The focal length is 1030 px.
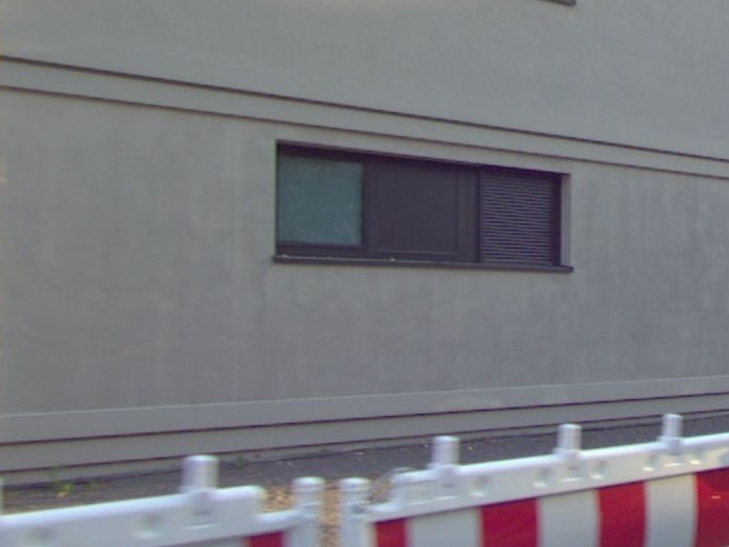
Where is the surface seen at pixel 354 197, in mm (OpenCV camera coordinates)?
(-67, -718, 10396)

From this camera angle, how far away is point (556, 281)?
442 inches

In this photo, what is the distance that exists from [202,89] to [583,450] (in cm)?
470

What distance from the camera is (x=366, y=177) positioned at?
10.4 m

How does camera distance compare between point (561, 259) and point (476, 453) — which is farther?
point (561, 259)

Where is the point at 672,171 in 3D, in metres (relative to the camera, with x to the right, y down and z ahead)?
(3.68, -1.20, 12.03)

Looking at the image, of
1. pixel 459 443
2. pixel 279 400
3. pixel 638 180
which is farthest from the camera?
pixel 638 180

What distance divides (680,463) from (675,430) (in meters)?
2.12

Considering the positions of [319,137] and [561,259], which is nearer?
[319,137]

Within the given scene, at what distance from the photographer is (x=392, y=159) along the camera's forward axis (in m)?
10.5

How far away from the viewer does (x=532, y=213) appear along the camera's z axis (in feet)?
37.1

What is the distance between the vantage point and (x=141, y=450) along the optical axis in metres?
9.17

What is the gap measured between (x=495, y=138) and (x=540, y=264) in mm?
1383

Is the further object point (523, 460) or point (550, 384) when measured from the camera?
point (550, 384)

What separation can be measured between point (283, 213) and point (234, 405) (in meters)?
1.80

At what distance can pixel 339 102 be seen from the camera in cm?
1004

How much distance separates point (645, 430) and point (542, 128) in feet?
11.1

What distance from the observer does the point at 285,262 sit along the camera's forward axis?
9.82 meters

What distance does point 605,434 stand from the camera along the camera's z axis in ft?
35.4

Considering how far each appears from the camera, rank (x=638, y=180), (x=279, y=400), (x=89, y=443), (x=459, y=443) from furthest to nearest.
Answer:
(x=638, y=180) > (x=459, y=443) > (x=279, y=400) > (x=89, y=443)

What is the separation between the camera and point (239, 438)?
375 inches

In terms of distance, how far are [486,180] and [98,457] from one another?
461cm

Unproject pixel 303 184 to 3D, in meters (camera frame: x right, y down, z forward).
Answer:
(-0.53, -0.81, 10.16)
